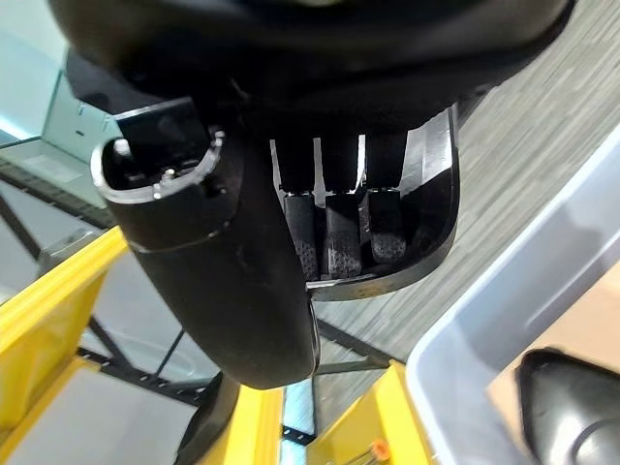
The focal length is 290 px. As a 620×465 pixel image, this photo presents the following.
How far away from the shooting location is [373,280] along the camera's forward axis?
82mm

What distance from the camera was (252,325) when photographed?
6.5 centimetres

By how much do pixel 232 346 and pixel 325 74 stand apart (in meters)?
0.060

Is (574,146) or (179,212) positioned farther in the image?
(574,146)

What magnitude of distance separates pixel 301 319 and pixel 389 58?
2.16 inches

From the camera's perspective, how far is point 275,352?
71 mm

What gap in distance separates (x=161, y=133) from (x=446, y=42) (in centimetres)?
4.7

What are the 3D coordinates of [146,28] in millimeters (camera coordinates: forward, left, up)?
(40, 22, 30)

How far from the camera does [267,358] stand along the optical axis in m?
0.072

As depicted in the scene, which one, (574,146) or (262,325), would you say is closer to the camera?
(262,325)

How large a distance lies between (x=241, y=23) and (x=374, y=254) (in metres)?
0.065

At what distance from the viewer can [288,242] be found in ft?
0.207

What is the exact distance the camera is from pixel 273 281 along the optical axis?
60 mm

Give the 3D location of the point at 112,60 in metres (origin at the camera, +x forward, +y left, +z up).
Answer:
(0.044, 0.030, 0.027)

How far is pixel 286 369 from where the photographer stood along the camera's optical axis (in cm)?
7.7

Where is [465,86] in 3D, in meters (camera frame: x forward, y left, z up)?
(0.050, -0.027, 0.027)

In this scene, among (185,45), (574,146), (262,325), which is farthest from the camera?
(574,146)

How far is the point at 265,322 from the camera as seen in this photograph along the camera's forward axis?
6.5 centimetres

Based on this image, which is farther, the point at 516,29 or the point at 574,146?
the point at 574,146

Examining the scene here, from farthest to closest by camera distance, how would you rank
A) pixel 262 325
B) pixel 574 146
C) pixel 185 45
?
1. pixel 574 146
2. pixel 262 325
3. pixel 185 45

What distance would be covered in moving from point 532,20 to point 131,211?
6.8cm

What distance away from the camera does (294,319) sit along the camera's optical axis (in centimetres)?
6.8

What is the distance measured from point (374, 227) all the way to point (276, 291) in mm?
42
